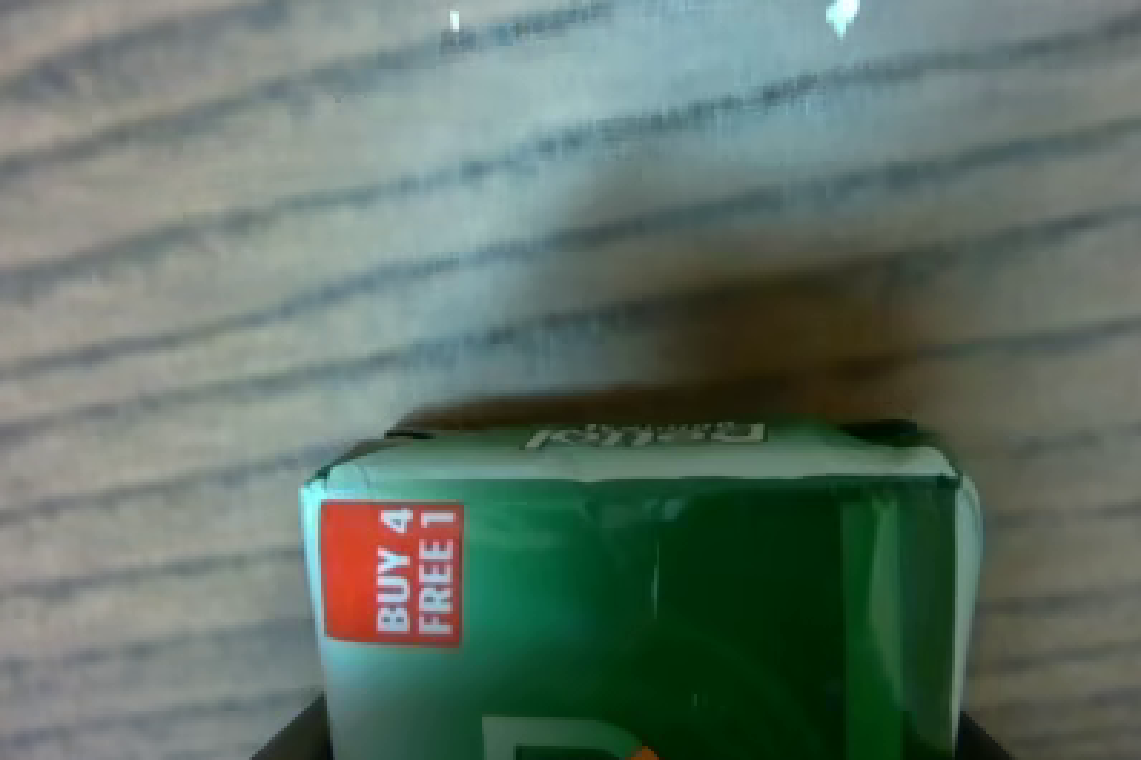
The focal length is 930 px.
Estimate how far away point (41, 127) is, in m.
0.097
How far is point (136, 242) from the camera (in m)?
0.098
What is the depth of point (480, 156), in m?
0.095
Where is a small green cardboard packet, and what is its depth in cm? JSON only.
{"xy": [646, 612], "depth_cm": 6.8}
